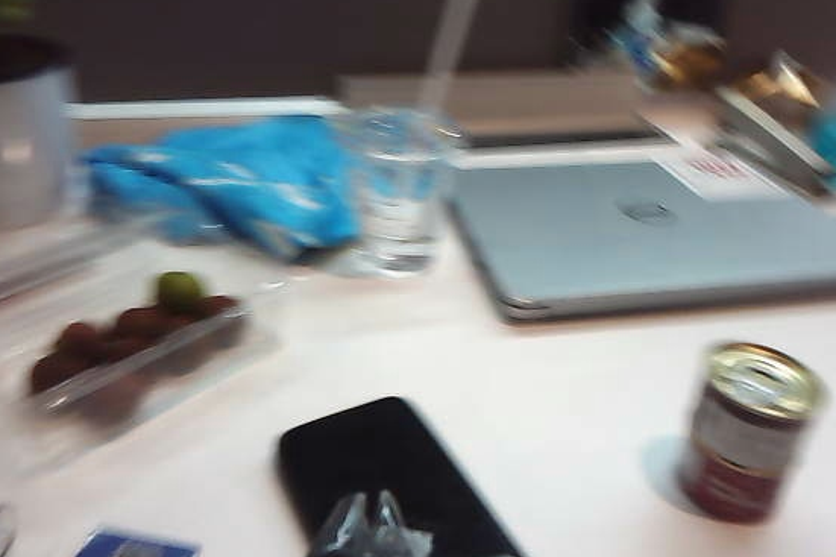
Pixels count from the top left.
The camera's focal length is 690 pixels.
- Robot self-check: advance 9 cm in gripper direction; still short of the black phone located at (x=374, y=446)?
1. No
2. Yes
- 2
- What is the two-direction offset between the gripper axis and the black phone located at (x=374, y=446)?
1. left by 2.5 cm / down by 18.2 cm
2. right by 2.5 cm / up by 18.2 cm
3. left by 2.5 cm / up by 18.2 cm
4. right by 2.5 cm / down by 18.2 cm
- 1
